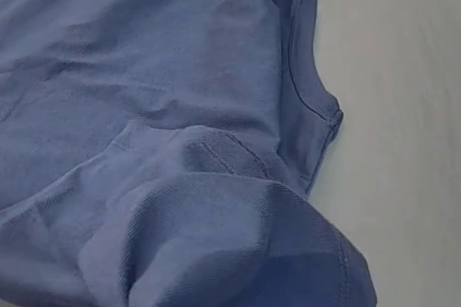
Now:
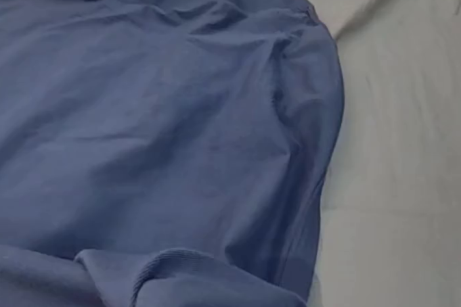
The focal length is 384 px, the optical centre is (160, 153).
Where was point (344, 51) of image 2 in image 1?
out of view
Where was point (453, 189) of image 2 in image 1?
out of view
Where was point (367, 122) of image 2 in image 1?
out of view
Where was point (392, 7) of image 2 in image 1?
out of view
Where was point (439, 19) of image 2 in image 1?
out of view
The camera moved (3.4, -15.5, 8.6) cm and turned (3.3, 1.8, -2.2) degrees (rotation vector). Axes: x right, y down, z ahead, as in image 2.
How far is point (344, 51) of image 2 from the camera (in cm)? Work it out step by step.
In image 1: out of view, so can't triangulate
Depth ≈ 28.3 cm
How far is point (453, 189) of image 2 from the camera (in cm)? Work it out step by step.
In image 1: out of view, so can't triangulate
Depth ≈ 20.3 cm
